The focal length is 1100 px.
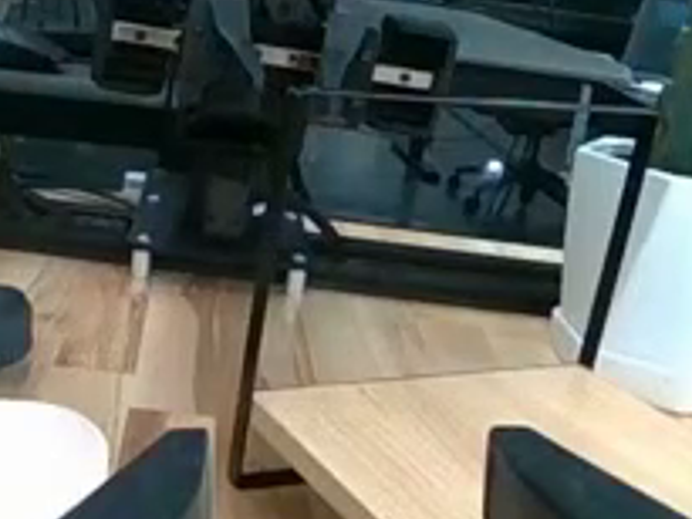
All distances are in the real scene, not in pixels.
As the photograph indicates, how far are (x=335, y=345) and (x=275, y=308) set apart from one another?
0.07 meters

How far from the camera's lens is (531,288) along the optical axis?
32.24 inches

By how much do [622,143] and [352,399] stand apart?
312 mm

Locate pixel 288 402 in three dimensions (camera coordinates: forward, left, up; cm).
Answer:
(46.2, 2.5, -6.1)

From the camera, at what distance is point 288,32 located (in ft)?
1.84

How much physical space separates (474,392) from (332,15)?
21.7 centimetres

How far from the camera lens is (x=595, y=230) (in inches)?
26.56

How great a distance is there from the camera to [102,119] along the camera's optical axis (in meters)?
1.04

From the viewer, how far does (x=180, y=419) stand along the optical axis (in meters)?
0.54

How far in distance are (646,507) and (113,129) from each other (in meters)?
1.00

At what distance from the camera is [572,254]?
70.1 cm

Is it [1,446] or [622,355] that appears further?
[622,355]

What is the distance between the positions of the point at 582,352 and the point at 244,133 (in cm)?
26.5

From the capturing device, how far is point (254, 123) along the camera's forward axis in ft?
2.41

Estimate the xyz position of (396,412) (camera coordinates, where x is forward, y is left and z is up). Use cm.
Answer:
(47.5, -2.1, -6.6)

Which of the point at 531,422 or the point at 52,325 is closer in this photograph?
the point at 531,422

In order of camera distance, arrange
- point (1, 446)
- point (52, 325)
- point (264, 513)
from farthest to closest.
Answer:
point (52, 325) > point (264, 513) > point (1, 446)

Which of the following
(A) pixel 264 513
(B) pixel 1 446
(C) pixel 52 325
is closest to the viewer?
(B) pixel 1 446

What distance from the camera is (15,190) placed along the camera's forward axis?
740 mm

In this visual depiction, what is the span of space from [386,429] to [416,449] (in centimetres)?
1.8

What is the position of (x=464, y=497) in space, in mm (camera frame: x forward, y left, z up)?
(412, -44, -89)

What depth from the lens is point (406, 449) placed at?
440 millimetres

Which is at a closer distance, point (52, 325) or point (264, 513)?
point (264, 513)
